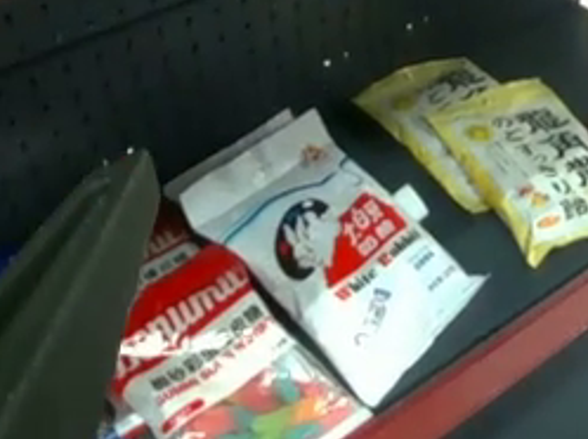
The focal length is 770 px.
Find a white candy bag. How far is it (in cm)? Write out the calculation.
Position in the image: (364, 277)
Opposite edges: (238, 155), (428, 346)
Apparent size = sqrt((428 - 238)^2 + (346 - 155)^2) = 269 px
Actual size ≈ 20.9 cm
Distance = focal length * actual size / apparent size = 770 * 20.9 / 269 = 59.8 cm
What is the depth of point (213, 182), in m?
0.586
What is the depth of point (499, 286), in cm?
60.0
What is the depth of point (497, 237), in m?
0.632
